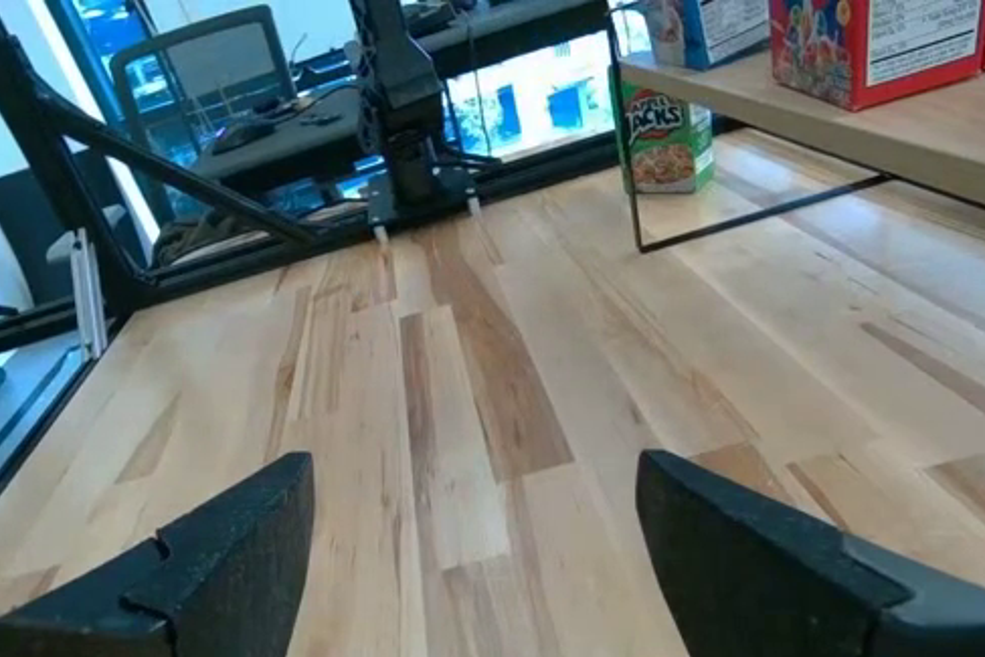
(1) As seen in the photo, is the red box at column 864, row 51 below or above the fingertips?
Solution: The red box at column 864, row 51 appears above the fingertips in the photo.
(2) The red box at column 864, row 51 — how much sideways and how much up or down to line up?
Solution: The move is 14.7 cm right and 7.9 cm up.
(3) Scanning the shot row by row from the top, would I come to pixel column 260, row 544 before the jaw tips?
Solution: No.
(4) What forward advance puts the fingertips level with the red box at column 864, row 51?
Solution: Around 16.0 cm forward.
